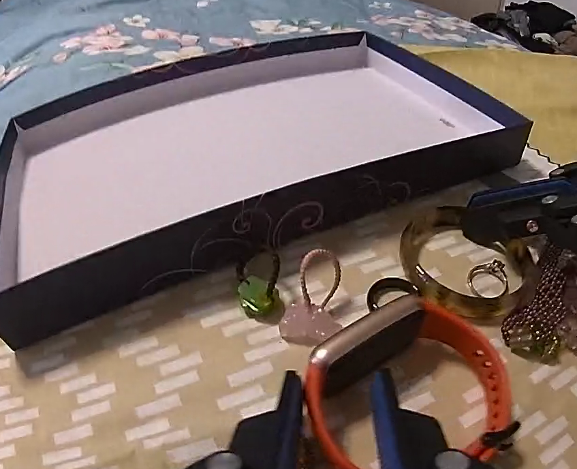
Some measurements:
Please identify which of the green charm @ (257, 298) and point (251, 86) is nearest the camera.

The green charm @ (257, 298).

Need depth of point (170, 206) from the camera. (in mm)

211 mm.

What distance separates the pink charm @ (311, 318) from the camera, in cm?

15 cm.

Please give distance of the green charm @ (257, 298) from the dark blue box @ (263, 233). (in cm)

3 cm.

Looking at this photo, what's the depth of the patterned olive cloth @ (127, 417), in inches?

5 in.

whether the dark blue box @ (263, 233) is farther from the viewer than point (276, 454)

Yes.

